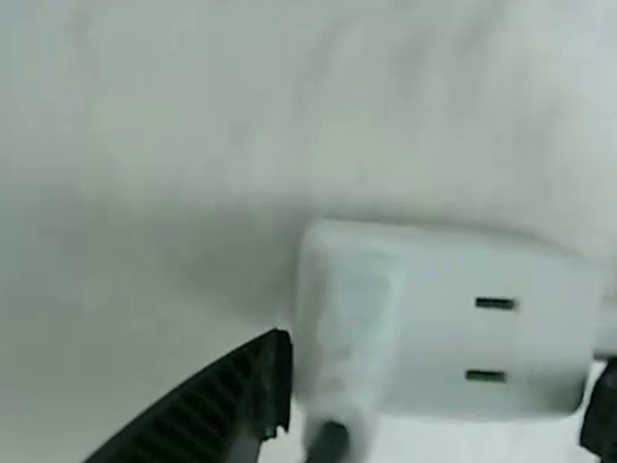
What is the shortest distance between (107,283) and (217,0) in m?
0.053

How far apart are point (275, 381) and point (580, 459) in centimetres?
6.5

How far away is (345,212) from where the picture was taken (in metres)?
0.118

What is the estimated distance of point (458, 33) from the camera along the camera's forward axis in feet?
0.357

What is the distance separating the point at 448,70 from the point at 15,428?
106 millimetres

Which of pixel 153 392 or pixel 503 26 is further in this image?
pixel 153 392

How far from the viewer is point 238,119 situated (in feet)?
0.374

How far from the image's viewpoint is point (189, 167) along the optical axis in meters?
0.117

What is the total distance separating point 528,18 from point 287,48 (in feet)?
0.127

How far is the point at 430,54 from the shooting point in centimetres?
11.0

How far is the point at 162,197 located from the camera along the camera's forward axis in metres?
0.118

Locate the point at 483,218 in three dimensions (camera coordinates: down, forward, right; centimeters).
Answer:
(-0.2, 11.7, 3.1)

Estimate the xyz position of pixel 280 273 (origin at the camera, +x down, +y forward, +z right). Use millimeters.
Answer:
(8, 122, -5)

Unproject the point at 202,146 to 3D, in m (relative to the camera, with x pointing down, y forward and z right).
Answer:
(-0.014, 0.116, -0.018)

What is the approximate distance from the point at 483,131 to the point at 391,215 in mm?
21

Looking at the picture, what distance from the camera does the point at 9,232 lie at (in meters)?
0.122

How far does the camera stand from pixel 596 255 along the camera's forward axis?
11.8 cm

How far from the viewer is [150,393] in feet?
0.427

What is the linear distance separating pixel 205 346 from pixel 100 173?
37 millimetres
